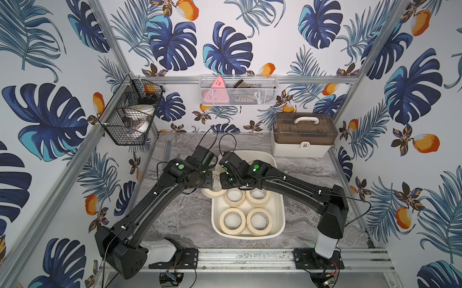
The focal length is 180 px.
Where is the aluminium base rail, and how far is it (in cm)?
(271, 260), 76.9 cm
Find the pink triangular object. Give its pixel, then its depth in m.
(218, 93), 0.886 m
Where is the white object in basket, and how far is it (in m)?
(136, 116), 0.822 m
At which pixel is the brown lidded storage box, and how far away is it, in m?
(305, 135), 0.984 m
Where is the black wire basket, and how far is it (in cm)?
(126, 119), 95.8 cm
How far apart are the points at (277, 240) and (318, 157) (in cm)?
56.7
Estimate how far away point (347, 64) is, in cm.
90.2
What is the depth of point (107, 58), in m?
0.797
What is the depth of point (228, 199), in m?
0.897
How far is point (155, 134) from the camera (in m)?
1.244
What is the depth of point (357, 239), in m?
0.813
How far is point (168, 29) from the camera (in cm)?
78.3
